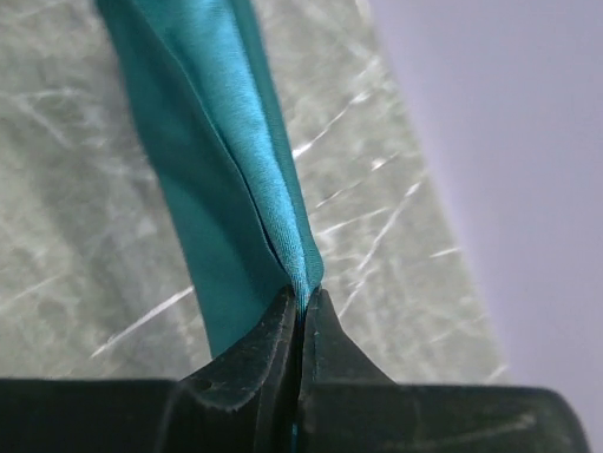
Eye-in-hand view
depth at the spot at pixel (78, 280): 20.1 cm
depth to the spot at pixel (587, 392): 47.7 cm
the spot at pixel (392, 296) depth from viewpoint: 37.6 cm
the spot at pixel (78, 280)–the spot at pixel (229, 297) distance: 7.9 cm
Euclidean the spot at pixel (392, 296)–the spot at pixel (465, 153): 18.3 cm
depth of the spot at pixel (331, 100): 37.5 cm
